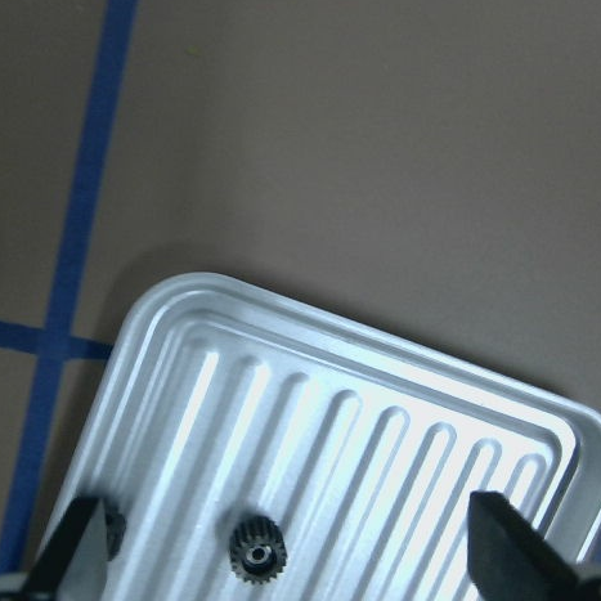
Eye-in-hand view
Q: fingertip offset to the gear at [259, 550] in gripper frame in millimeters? left: 4, then down: 48, then forward: 62
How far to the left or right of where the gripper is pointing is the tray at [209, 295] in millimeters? left: 22
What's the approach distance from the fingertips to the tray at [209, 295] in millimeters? 62
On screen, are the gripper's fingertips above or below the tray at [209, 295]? below
